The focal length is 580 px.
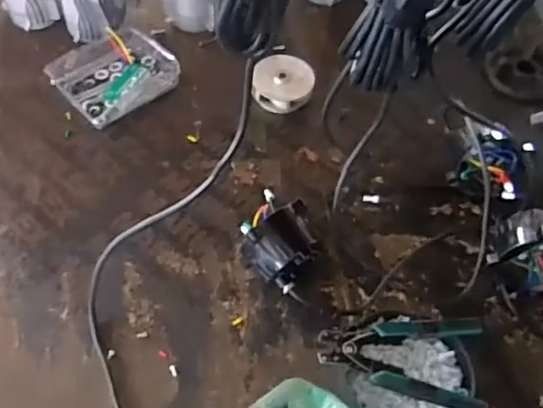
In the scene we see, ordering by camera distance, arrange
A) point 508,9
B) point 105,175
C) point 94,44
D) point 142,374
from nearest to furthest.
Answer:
point 508,9, point 142,374, point 105,175, point 94,44

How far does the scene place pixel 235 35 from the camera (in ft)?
1.544

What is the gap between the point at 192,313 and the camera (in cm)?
72.0

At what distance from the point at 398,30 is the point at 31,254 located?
1.771ft

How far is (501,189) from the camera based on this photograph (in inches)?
30.80

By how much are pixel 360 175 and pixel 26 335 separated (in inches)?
19.62

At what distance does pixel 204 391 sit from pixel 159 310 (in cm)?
11.6

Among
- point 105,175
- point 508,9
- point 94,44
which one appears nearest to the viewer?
point 508,9

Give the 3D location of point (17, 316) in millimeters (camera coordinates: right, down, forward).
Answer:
(-314, 139, 696)

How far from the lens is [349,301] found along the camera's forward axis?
72.9cm

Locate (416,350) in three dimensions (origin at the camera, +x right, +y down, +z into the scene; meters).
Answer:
(0.167, 0.169, 0.673)

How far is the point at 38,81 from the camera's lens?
88.7cm

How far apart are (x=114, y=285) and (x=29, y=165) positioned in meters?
0.233

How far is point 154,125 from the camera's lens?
34.93 inches

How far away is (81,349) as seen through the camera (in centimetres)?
67.8

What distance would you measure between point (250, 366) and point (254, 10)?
0.420 metres

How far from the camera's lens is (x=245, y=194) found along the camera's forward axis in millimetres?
822

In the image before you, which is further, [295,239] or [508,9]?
[295,239]

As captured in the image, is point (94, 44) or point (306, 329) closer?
point (306, 329)

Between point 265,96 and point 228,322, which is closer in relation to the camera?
point 228,322

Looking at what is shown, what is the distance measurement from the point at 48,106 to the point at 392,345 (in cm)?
60.3

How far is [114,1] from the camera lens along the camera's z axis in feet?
3.040

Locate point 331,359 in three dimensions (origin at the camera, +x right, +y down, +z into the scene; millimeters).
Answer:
(66, 172, 637)
